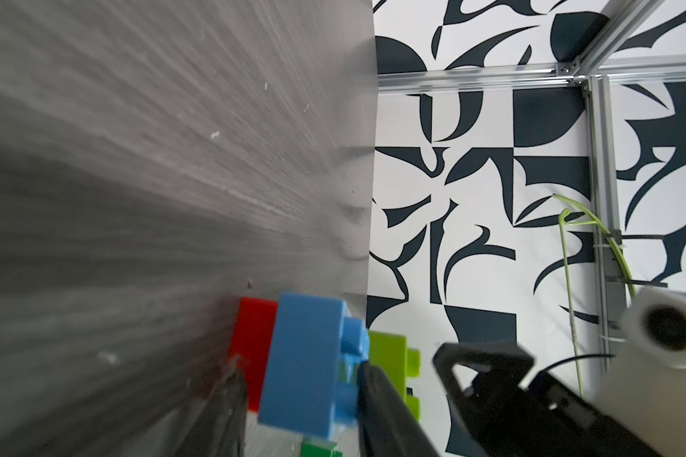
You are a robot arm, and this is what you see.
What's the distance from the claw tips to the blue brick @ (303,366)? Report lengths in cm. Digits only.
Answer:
1.4
